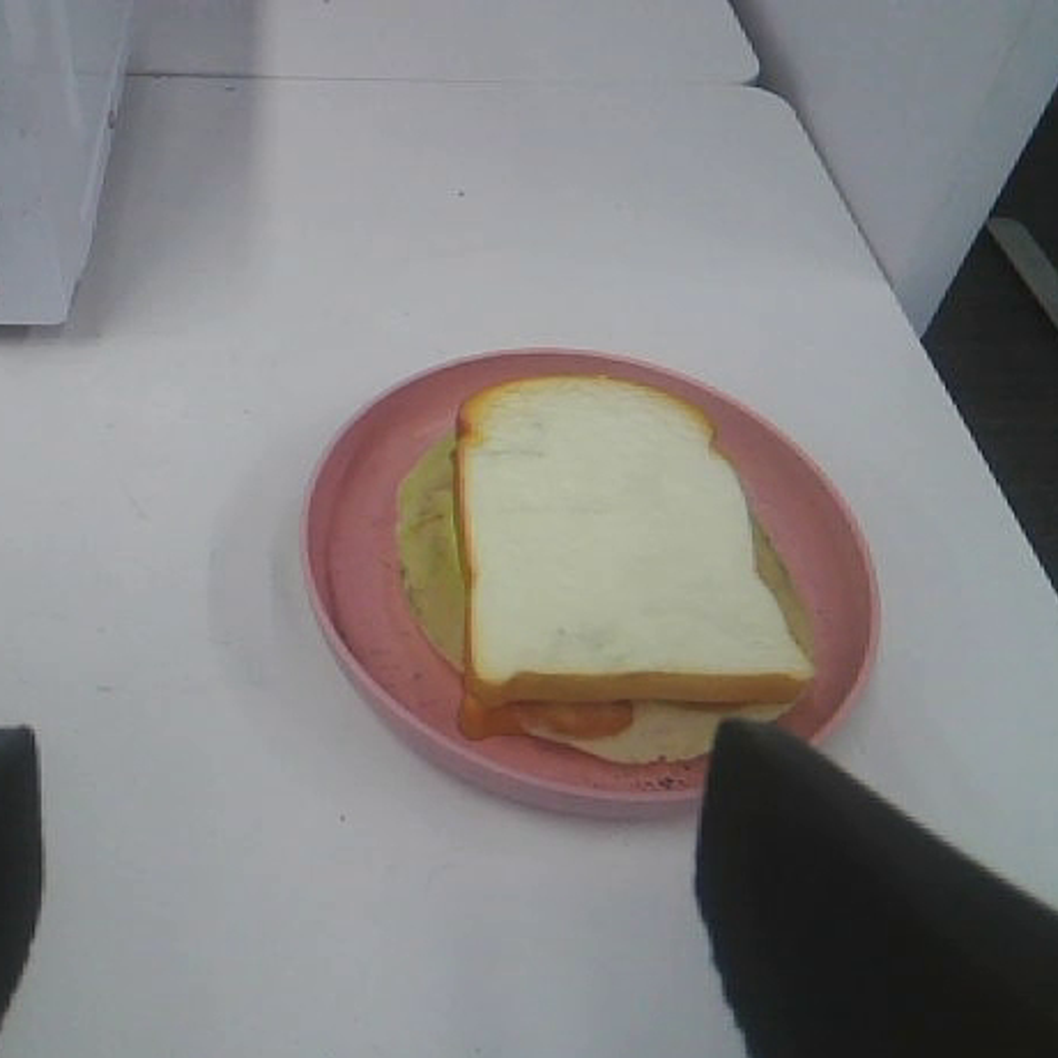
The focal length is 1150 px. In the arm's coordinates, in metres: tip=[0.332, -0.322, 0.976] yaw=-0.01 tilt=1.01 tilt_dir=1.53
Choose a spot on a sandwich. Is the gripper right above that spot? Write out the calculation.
Sandwich: at (615, 564)
Going straight down, the gripper lands: below the picture
Offset right in the picture ≈ 0.099 m
Offset up in the picture ≈ 0.174 m
Picture right, in the arm's axes = (cos(yaw), sin(yaw)) = (cos(-0.01), sin(-0.01)) = (1.000, -0.010)
Picture up, in the arm's axes = (-sin(yaw), cos(yaw)) = (0.010, 1.000)
Move = offset right × picture right + offset up × picture up = 0.099 × (1.000, -0.010) + 0.174 × (0.010, 1.000) = (0.101, 0.173) m
Target = tip + move = (0.332, -0.322) + (0.101, 0.173) = (0.433, -0.149) m
Distance to move = √(0.101² + 0.173²) = 0.200 m
Lined up (within 0.02 m)? 0.200 ≥ 0.02, so no
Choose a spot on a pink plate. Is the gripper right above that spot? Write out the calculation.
Pink plate: at (348, 578)
Going straight down, the gripper lands: below the picture
Offset right in the picture ≈ 0.010 m
Offset up in the picture ≈ 0.197 m
Picture right, in the arm's axes = (cos(yaw), sin(yaw)) = (cos(-0.01), sin(-0.01)) = (1.000, -0.010)
Picture up, in the arm's axes = (-sin(yaw), cos(yaw)) = (0.010, 1.000)
Move = offset right × picture right + offset up × picture up = 0.010 × (1.000, -0.010) + 0.197 × (0.010, 1.000) = (0.012, 0.197) m
Target = tip + move = (0.332, -0.322) + (0.012, 0.197) = (0.344, -0.125) m
Distance to move = √(0.012² + 0.197²) = 0.197 m
Lined up (within 0.02 m)? 0.197 ≥ 0.02, so no
